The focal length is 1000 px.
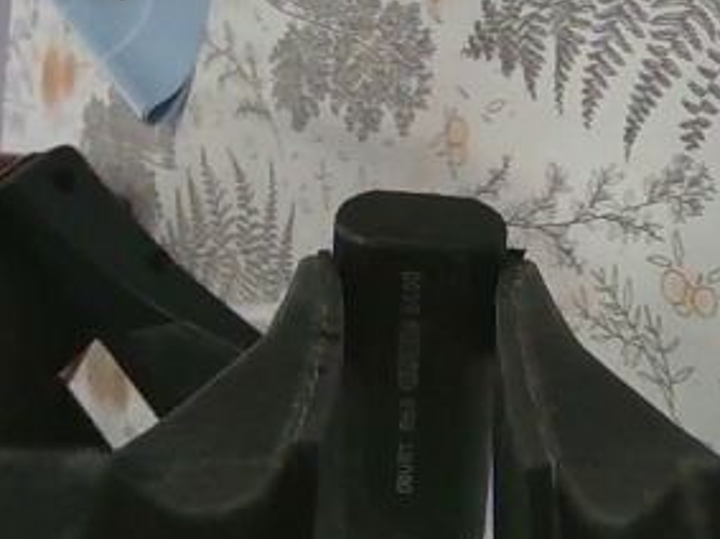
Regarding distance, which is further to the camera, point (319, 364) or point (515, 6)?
point (515, 6)

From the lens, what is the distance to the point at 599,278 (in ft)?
0.969

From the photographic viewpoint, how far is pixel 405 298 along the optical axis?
0.141m

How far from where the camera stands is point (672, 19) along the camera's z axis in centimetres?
26.5

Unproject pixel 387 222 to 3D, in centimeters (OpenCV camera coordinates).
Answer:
(0.4, -0.7, 14.0)

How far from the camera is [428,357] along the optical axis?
0.146 metres

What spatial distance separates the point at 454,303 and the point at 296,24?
31.7 centimetres

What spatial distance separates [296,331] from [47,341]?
165mm

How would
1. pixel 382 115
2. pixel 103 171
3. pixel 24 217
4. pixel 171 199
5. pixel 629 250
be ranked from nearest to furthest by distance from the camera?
pixel 24 217 < pixel 629 250 < pixel 382 115 < pixel 171 199 < pixel 103 171

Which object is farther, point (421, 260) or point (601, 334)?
point (601, 334)

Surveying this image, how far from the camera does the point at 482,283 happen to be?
13.9 centimetres

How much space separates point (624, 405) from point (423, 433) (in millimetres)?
67

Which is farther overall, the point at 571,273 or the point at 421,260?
the point at 571,273

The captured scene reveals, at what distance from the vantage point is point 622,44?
0.281 meters

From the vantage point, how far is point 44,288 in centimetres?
26.3

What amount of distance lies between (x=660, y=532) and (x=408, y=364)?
0.357 ft

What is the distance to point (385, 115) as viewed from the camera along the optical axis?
38.1 cm

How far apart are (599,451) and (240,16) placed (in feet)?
1.402

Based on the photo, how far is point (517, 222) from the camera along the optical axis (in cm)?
32.4

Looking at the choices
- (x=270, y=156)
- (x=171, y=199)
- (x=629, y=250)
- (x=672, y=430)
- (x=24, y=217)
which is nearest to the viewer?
(x=672, y=430)

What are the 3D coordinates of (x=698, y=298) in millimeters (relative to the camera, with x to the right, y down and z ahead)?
(91, 8, 266)

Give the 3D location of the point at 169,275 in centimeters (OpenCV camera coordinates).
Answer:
(-4.8, 0.1, 26.2)
